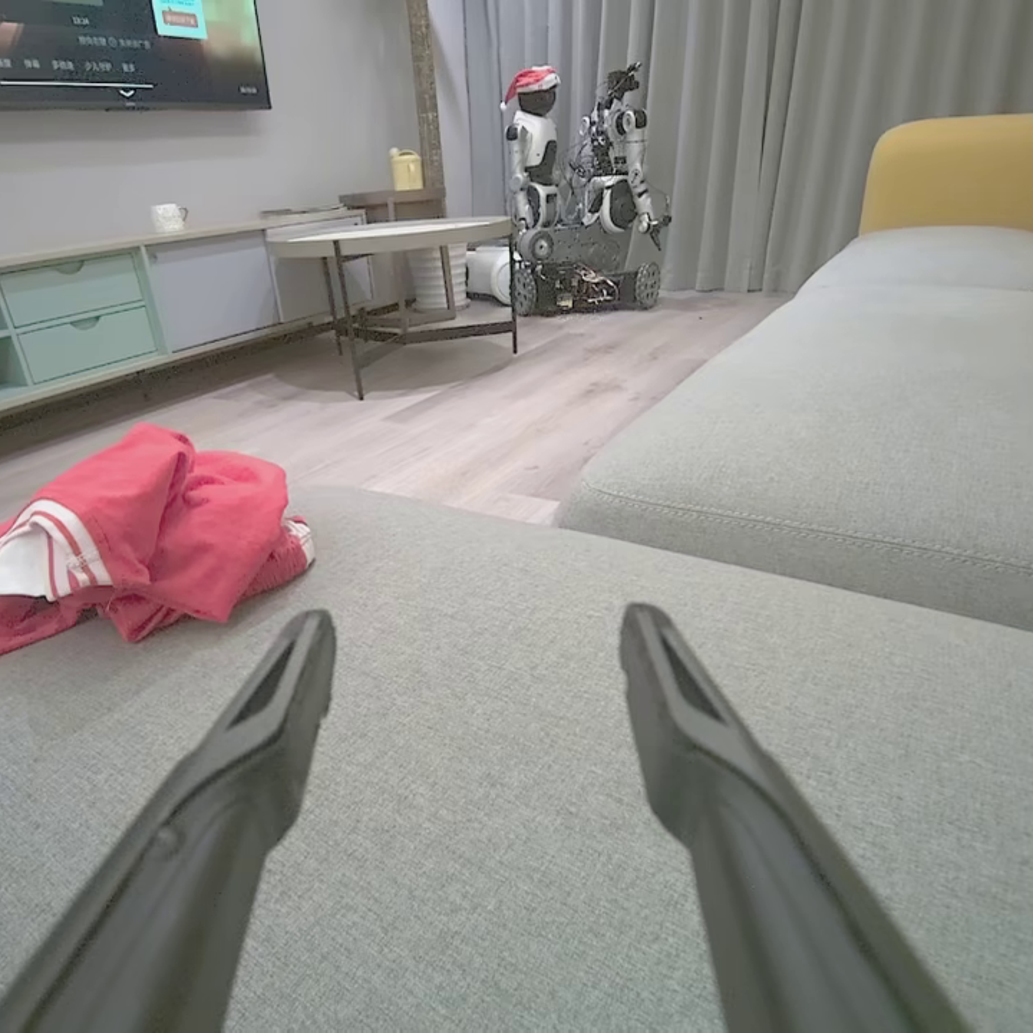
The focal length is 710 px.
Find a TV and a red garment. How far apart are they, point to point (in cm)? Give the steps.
TV: pixel (10, 55), depth ≈ 189.4 cm
Red garment: pixel (157, 514), depth ≈ 37.2 cm
Offset in the image plane ≈ 179.7 cm
Depth offset = 189.4 − 37.2 = 152.2 cm
Straight-line distance = √(offset in the image plane² + depth offset²) = √(179.7² + 152.2²) = 235.5 cm
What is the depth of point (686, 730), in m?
0.082
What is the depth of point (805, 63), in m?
2.944
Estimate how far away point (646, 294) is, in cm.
319.4
